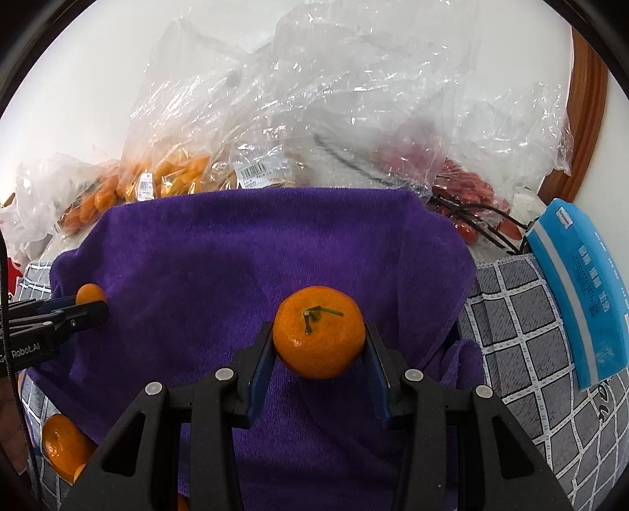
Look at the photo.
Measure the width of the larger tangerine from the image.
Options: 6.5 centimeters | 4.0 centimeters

4.0 centimeters

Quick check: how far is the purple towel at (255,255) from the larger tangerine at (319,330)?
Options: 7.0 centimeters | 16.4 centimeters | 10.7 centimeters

10.7 centimeters

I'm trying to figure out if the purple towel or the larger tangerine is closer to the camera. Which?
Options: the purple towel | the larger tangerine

the larger tangerine

